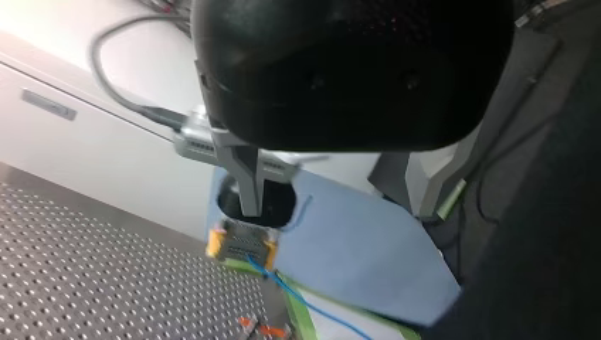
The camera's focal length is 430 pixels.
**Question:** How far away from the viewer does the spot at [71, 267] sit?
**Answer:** About 49.3 cm.

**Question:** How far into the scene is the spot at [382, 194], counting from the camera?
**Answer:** About 145.6 cm.

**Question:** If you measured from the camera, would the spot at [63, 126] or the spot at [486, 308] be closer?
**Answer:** The spot at [486, 308].

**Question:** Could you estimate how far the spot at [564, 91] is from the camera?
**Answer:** About 104.2 cm.

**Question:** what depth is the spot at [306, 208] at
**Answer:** About 106.4 cm.

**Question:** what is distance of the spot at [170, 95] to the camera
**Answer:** About 121.1 cm.

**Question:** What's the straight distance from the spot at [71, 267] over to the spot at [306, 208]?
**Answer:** About 63.2 cm.

